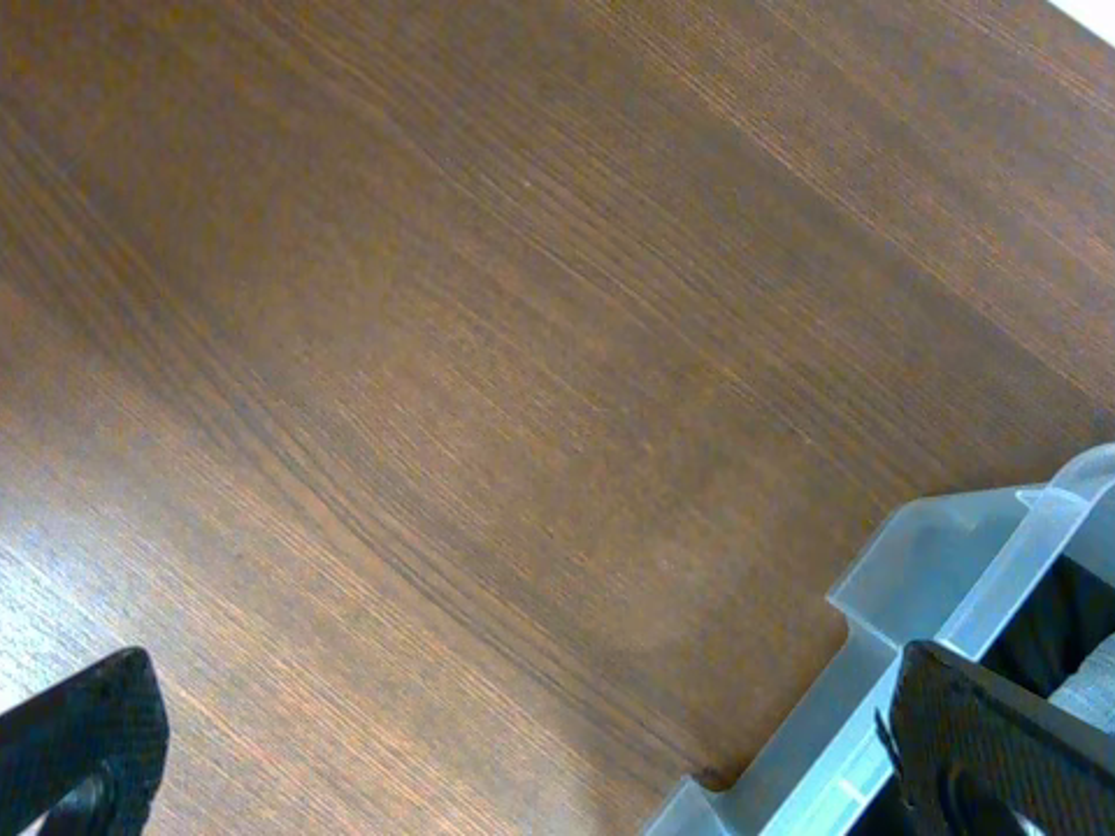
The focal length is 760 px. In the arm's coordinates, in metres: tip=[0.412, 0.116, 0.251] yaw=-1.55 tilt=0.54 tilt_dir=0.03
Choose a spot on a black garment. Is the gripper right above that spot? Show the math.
Black garment: pixel (1076, 611)
Where the gripper would land: (536, 540)
Offset right in the picture ≈ 0.205 m
Offset up in the picture ≈ -0.021 m
Picture right, in the arm's axes = (cos(yaw), sin(yaw)) = (cos(-1.55), sin(-1.55)) = (0.021, -1.000)
Picture up, in the arm's axes = (-sin(yaw), cos(yaw)) = (1.000, 0.021)
Move = offset right · picture right + offset up · picture up = 0.205 · (0.021, -1.000) + (-0.021) · (1.000, 0.021) = (-0.017, -0.205) m
Target = tip + move = (0.412, 0.116) + (-0.017, -0.205) = (0.395, -0.089) m
Distance to move = √((-0.017)² + (-0.205)²) = 0.206 m
Lined up (within 0.02 m)? 0.206 ≥ 0.02, so no
